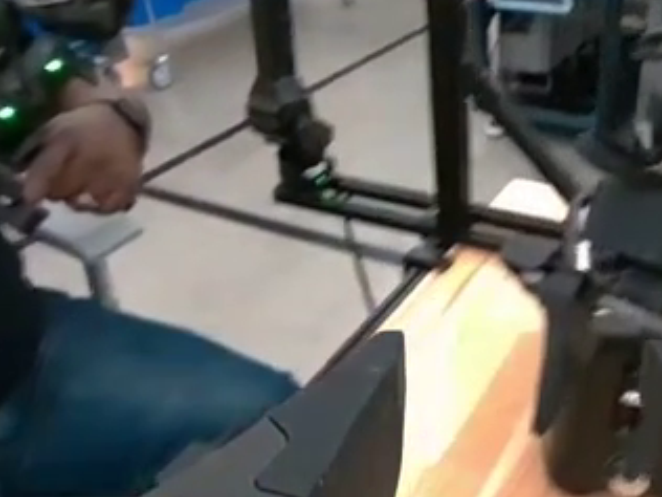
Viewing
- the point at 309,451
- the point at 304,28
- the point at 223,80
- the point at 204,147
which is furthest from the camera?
the point at 304,28

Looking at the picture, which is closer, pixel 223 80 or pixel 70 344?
pixel 70 344

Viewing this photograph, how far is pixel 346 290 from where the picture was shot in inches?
81.38

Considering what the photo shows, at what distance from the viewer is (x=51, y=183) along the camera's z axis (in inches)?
26.20

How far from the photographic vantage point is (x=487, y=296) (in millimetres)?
739

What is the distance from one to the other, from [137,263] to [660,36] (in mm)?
2216

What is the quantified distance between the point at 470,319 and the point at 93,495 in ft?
1.57

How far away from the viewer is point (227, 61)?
13.329ft

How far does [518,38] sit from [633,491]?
2385 mm

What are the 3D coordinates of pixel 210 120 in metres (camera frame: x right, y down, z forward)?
(-0.540, -0.596, 3.329)

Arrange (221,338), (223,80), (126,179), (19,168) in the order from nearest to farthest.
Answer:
1. (19,168)
2. (126,179)
3. (221,338)
4. (223,80)

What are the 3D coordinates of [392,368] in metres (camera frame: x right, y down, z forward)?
(0.009, 0.016, 0.092)

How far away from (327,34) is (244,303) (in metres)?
2.58

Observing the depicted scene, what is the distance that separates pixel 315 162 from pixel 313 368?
964 mm

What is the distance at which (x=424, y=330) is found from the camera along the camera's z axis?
70.8cm

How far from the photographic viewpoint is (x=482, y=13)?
8.430ft

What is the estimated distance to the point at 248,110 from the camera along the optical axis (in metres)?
0.91

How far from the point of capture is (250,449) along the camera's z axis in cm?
7.0

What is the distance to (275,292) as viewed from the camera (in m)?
2.11

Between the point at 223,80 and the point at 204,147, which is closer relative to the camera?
the point at 204,147

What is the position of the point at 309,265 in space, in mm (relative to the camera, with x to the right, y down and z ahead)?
(-59, 53, 2208)

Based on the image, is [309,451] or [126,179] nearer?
[309,451]

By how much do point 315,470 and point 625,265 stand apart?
0.30 meters
